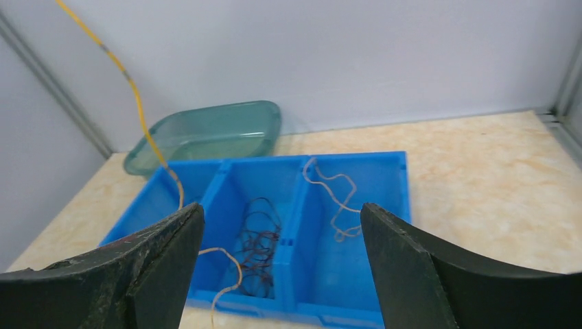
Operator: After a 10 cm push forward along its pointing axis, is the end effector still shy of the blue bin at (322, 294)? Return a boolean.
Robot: false
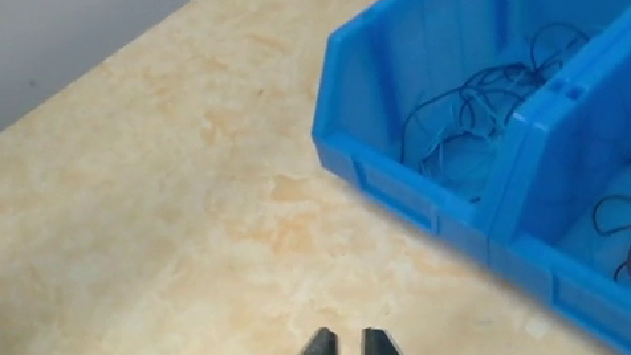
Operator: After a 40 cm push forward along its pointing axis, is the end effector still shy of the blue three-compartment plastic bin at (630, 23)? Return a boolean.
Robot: false
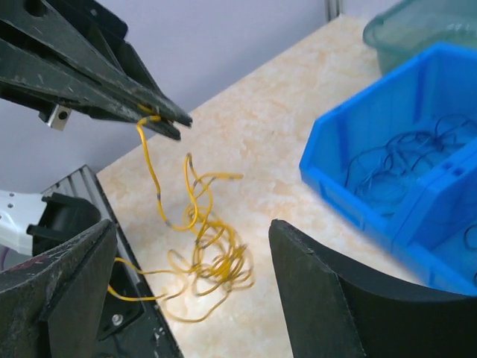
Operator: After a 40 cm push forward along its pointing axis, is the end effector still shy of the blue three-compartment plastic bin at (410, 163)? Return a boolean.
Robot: false
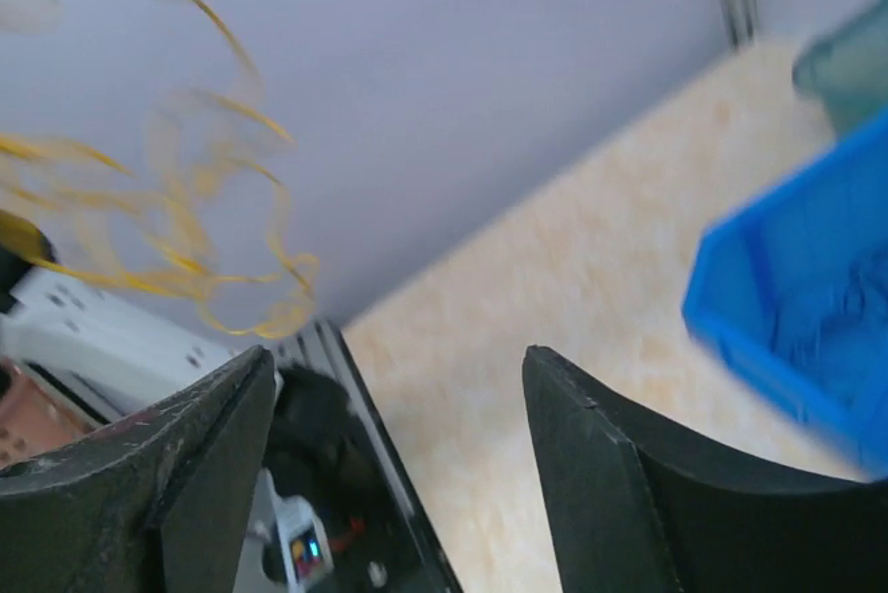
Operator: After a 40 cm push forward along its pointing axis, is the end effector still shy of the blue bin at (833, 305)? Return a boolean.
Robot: false
